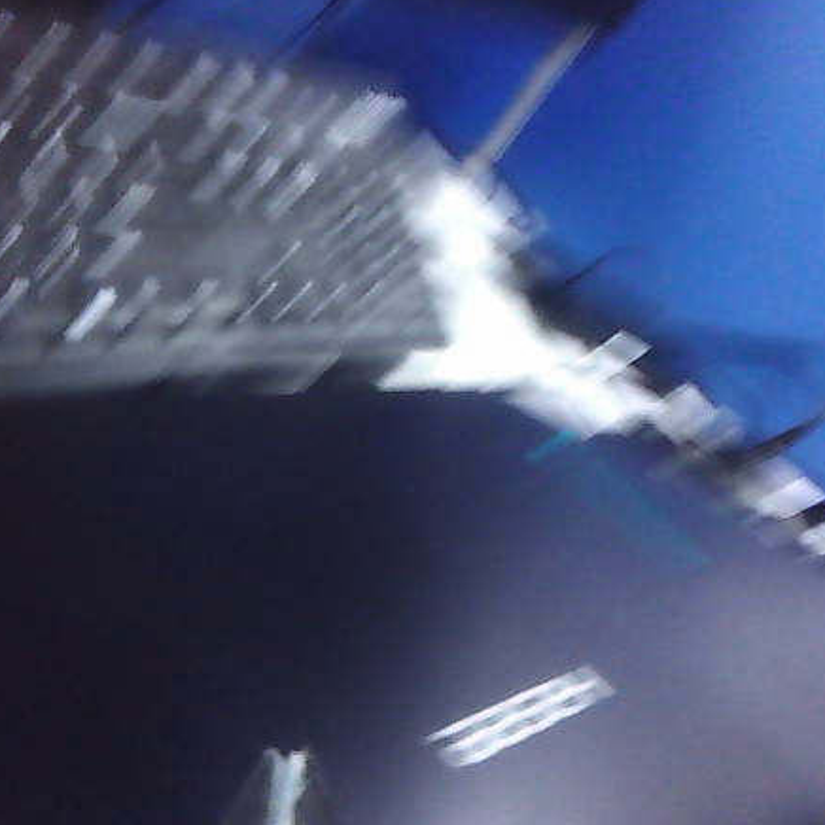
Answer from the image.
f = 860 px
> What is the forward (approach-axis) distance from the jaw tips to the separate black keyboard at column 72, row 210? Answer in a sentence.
For the fingertips to be even with the separate black keyboard at column 72, row 210, the arm must advance 237 millimetres.
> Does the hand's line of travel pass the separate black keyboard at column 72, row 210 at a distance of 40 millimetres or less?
nope
